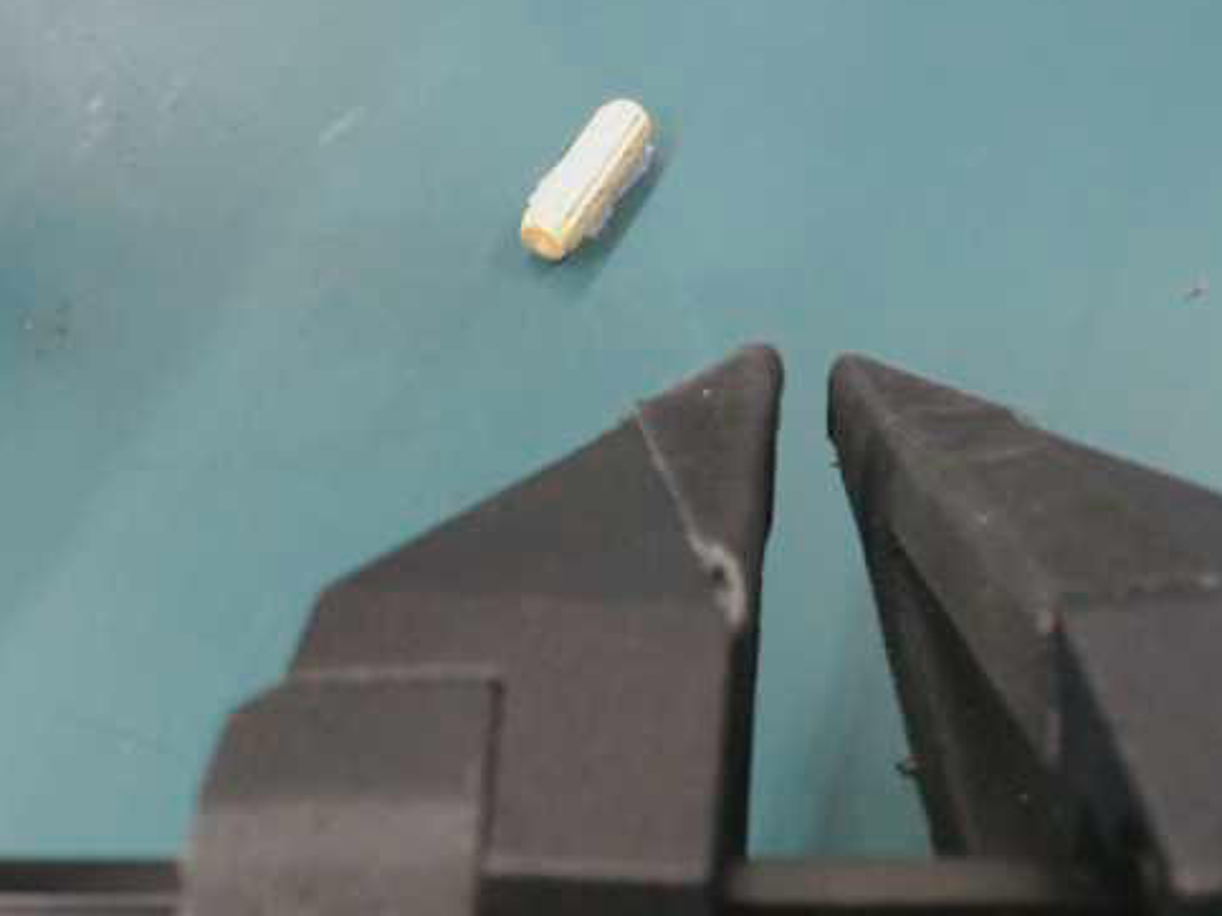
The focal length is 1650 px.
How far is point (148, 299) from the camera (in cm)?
20.9
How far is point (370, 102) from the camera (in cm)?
23.1
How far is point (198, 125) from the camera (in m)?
0.22
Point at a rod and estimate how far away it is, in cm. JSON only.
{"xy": [585, 178], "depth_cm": 21.8}
